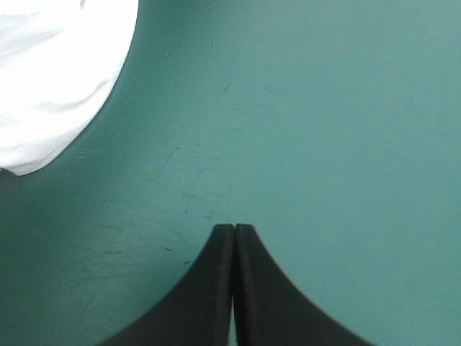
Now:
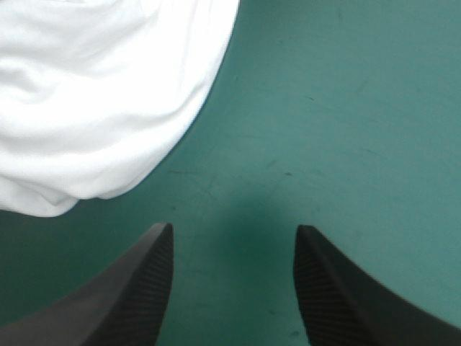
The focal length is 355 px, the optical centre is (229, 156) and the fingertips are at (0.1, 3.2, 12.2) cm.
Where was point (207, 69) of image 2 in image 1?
[111, 69]
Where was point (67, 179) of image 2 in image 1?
out of view
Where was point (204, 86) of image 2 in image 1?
[108, 82]
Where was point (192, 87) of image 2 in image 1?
[99, 82]
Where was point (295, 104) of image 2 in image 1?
[181, 98]
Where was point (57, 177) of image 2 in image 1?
out of view
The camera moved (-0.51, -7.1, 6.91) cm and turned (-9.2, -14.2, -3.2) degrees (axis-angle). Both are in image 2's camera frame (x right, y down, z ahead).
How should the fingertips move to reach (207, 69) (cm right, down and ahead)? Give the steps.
Match in image 1: (111, 69)
Lens distortion: small
Corrected for the turn = (111, 69) rotated by (9.2, 14.2, 3.2) degrees = (206, 7)
Parallax in y = 7 - 69 = -62 px
Pixels from centre = 7 - 156 = -149 px
Depth = (focal length · move down - pixels from centre · move ahead) / parallax = (355 · (-7.1) - (-149) · 6.91) / (-62) = (-2520.5 - (-1029.59)) / (-62) = -1490.91 / (-62) = 24.0 cm
Right of the camera = (x - centre x) · depth / focal length = (207 - 229) · 24.0 / 355 = -1.5 cm
Down from the camera = (y - centre y) · depth / focal length = (69 - 156) · 24.0 / 355 = -5.9 cm
From the fingertips = (right, down, depth) - fingertips = (-1.5, -5.9, 24.0) - (0.1, 3.2, 12.2) = (-1.6, -9.1, 11.8) cm
Between the fingers? no
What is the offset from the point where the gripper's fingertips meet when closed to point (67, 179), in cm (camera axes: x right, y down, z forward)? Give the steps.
Match in image 1: out of view, so can't triangulate
Depth by eye ≈ 23.5 cm
Right of the camera = (x - centre x) · depth / focal length = (67 - 229) · 23.5 / 355 = -10.7 cm
Down from the camera = (y - centre y) · depth / focal length = (179 - 156) · 23.5 / 355 = 1.5 cm
From the fingertips = (right, down, depth) - fingertips = (-10.7, 1.5, 23.5) - (0.1, 3.2, 12.2) = (-10.8, -1.7, 11.3) cm
Between the fingers? no
